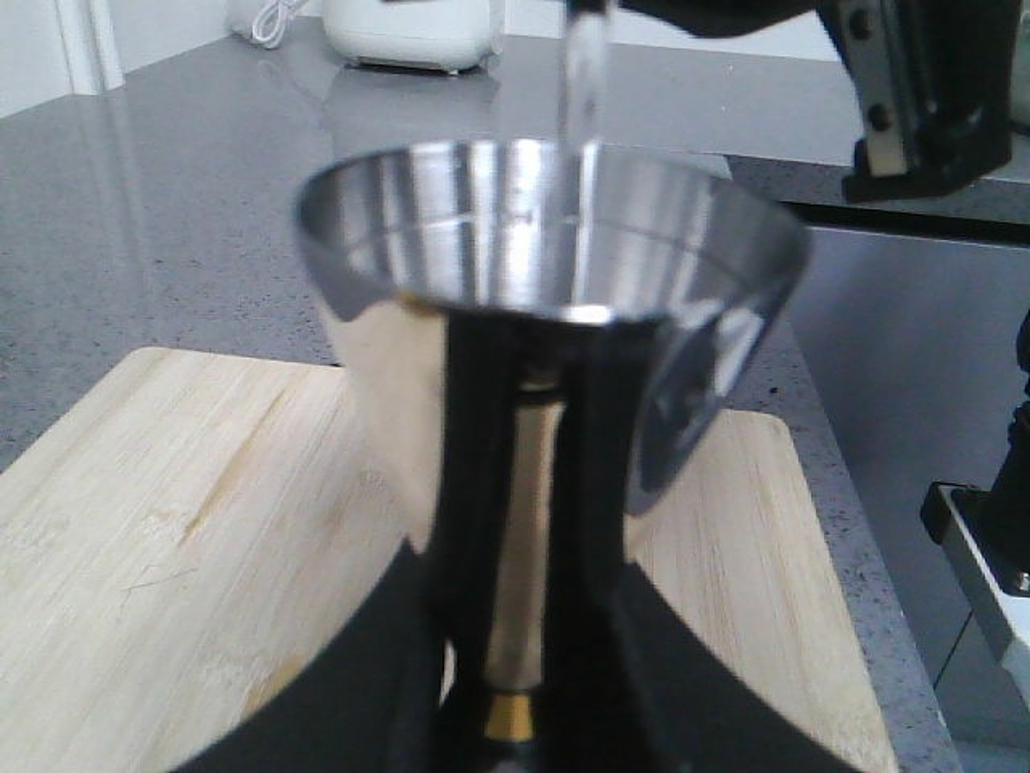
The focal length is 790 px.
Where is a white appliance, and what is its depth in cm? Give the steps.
Location: (448, 36)
Edges: (327, 36), (499, 36)
Span in pixels = 499 - 327 = 172 px
Actual span ≈ 20.3 cm
Distance from the camera = focal length · actual span / span in pixels = 790 · 20.3 / 172 = 93.2 cm
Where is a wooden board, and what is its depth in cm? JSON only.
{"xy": [198, 524], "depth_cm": 25.7}
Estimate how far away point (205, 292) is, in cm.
43.4
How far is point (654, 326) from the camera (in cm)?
6.8
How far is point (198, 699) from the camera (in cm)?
20.4
